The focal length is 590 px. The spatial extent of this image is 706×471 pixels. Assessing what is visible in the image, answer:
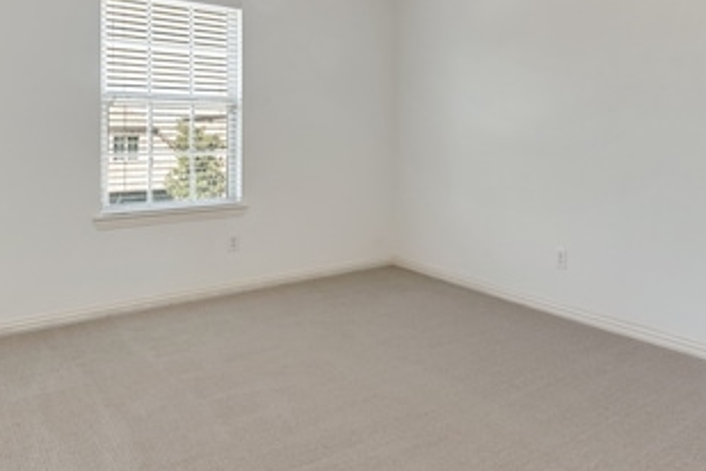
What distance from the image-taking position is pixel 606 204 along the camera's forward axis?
3.27m

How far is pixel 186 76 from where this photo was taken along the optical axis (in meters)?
4.00

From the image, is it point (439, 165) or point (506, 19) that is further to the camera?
point (439, 165)

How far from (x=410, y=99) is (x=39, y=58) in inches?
101

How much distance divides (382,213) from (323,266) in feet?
2.19

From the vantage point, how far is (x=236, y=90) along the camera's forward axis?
419 centimetres

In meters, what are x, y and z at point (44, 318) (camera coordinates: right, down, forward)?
(-1.72, 0.43, 3.73)

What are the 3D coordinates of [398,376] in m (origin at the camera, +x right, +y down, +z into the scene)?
(0.24, 0.63, 2.86)

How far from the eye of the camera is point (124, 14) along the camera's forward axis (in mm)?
3725

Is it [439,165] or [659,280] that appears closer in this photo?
[659,280]

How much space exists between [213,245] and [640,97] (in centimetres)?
292

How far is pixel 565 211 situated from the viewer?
139 inches

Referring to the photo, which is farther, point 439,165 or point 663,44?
point 439,165

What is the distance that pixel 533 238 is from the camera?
3781mm

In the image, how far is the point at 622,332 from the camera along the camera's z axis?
3.27 meters

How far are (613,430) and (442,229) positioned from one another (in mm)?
2436

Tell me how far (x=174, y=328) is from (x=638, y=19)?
315cm

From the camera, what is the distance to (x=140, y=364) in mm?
3133

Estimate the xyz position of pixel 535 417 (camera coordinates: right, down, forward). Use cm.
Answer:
(74, 70, 240)

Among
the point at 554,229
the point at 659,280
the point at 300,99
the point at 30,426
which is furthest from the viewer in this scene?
the point at 300,99

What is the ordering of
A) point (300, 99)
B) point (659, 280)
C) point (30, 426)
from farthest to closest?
point (300, 99), point (659, 280), point (30, 426)

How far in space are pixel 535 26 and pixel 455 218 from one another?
1.54m

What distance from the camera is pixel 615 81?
10.2 feet
